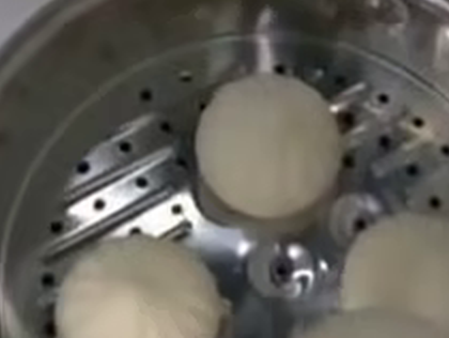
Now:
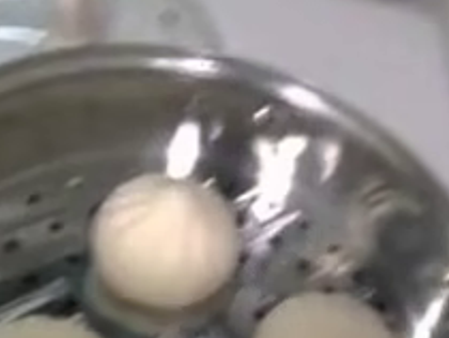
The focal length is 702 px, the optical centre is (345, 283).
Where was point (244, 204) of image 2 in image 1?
[355, 97]
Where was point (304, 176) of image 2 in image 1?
[421, 65]
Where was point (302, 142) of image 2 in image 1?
[417, 29]
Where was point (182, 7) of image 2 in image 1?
out of view
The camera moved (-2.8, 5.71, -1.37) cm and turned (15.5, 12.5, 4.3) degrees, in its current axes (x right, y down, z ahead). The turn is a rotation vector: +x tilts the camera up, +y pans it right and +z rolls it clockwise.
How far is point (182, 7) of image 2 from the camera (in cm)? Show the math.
Match in image 1: out of view, so can't triangulate
Depth ≈ 69.4 cm
